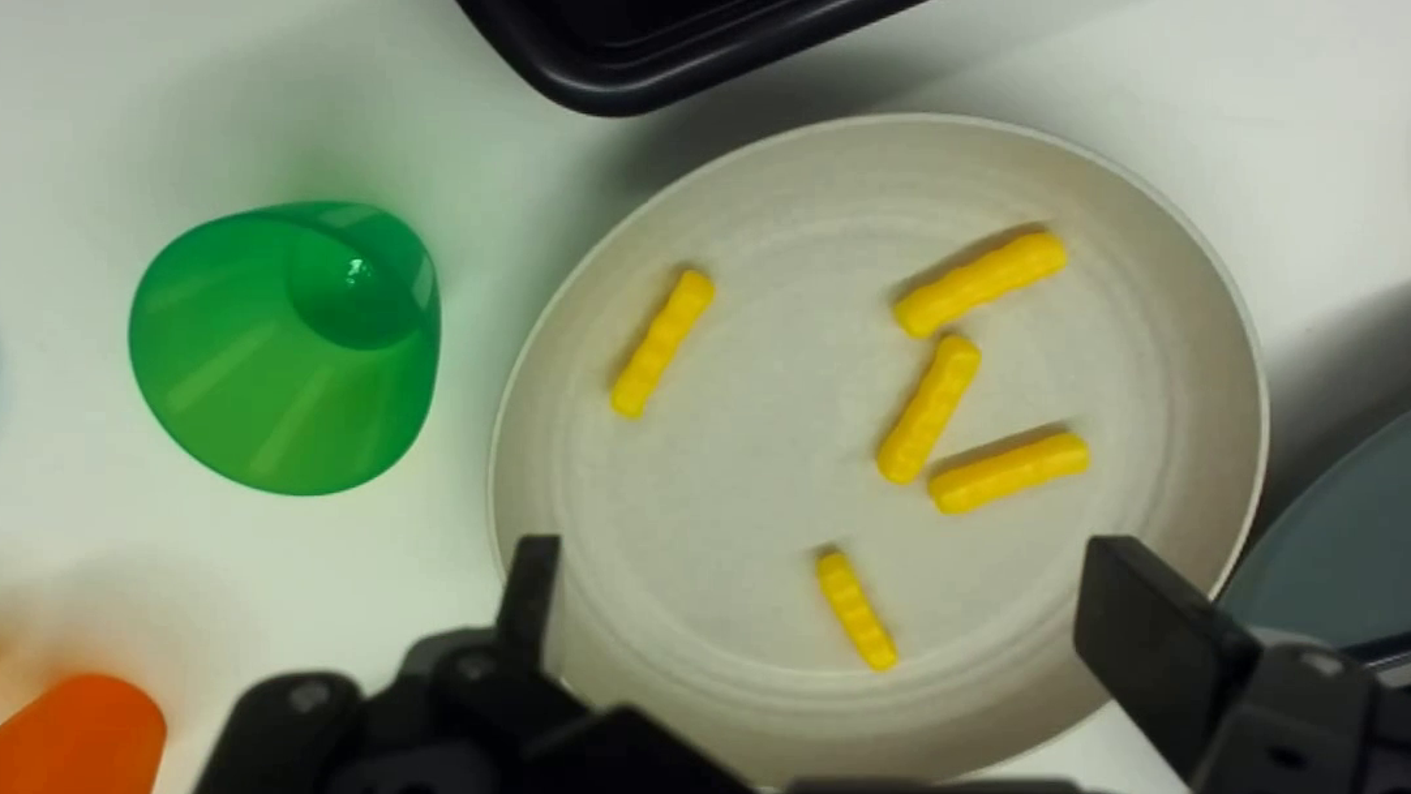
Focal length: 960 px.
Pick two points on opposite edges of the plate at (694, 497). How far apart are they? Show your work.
Real span ≈ 24.7 cm
Edges: (491, 462), (1267, 433)
Apparent span = √((1267 − 491)² + (462 − 433)²) = 777 px
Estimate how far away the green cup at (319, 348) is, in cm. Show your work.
Real span ≈ 8.6 cm
Edges: (129, 348), (438, 348)
Apparent span = 438 − 129 = 309 px
Depth = focal length × real span ÷ apparent span = 960 × 8.6 ÷ 309 = 26.7 cm
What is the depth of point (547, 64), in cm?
25.6
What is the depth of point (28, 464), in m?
0.347
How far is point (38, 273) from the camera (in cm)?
31.5
